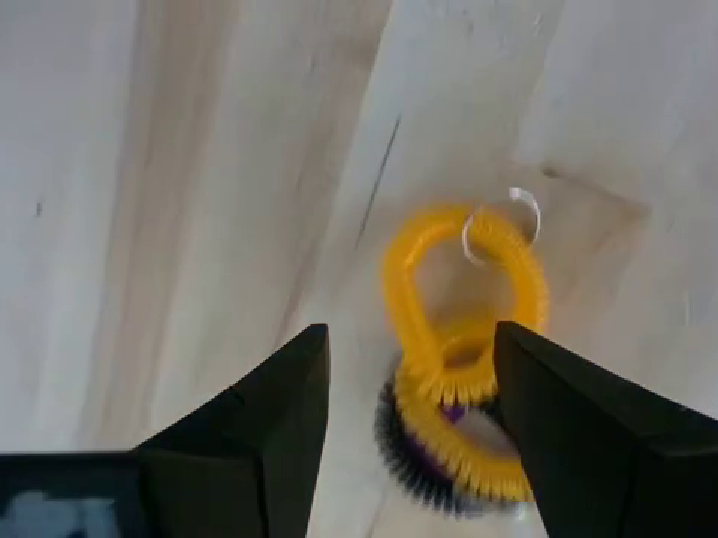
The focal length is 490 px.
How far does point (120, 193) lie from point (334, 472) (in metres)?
0.12

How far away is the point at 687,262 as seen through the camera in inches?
5.42

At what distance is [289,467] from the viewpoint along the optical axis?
0.07 meters

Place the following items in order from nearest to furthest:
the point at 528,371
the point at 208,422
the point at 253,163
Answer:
the point at 208,422 → the point at 528,371 → the point at 253,163

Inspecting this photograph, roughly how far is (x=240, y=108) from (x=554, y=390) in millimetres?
121

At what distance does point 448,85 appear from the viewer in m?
0.14

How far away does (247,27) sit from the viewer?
0.476 ft

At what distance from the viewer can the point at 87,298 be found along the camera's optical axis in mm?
172

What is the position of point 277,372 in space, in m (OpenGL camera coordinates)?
(-0.013, -0.017, -0.081)

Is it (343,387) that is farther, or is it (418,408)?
(343,387)

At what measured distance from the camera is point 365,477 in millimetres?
169

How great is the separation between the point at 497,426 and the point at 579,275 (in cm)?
5.1

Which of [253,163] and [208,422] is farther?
[253,163]

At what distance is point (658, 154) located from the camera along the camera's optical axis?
0.13m

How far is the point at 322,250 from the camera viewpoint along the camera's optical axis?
0.15 metres

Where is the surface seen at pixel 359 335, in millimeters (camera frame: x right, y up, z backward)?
(0, -22, -158)

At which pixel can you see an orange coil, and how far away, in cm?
(459, 305), 15.0 cm

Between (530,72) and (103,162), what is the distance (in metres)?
0.14
